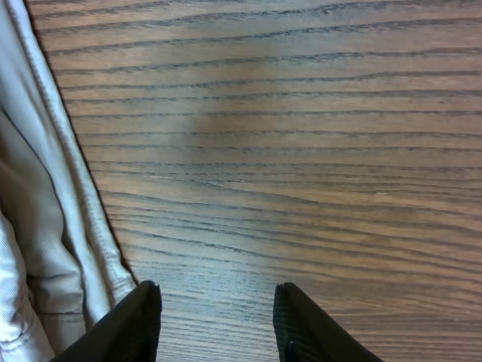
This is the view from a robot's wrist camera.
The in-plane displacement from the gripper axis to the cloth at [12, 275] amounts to 105 mm left and 42 mm down.
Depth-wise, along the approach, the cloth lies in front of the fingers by 58 mm.
